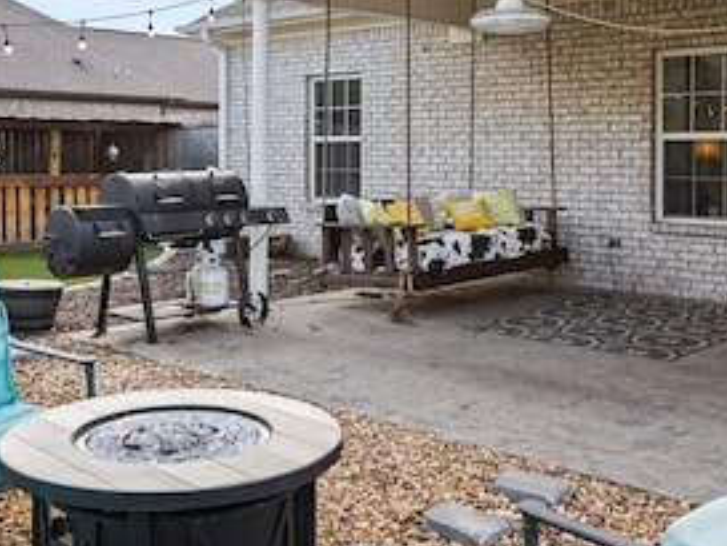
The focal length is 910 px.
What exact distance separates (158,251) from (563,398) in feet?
28.9

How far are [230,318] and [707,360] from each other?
3526 millimetres

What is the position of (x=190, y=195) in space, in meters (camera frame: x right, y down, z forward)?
(-1.26, -0.56, 6.51)

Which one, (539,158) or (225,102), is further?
(225,102)

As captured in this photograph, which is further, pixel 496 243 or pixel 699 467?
pixel 496 243

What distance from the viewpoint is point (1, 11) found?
59.9ft

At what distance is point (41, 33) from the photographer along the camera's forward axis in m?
18.6

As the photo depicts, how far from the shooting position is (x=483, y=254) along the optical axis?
315 inches

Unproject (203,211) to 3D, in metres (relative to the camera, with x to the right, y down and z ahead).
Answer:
(-1.17, -0.45, 6.58)

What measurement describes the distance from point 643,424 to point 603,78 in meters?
5.04

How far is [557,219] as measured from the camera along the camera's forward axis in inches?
370

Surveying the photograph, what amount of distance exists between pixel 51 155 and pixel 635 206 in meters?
8.29

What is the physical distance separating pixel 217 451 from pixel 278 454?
175mm

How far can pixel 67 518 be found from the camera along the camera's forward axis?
2.27 m

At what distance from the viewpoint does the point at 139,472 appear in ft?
7.29

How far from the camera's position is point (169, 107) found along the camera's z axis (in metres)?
19.6

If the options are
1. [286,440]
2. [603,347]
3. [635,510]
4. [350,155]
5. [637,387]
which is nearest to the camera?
[286,440]

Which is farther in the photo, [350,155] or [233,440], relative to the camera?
[350,155]

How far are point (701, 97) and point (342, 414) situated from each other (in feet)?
17.7

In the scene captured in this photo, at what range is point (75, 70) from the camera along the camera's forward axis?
18.0m

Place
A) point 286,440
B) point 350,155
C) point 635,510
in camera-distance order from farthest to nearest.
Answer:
point 350,155 → point 635,510 → point 286,440

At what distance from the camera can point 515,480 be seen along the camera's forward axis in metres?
3.91

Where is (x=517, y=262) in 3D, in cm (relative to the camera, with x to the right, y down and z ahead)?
(137, -12, 835)
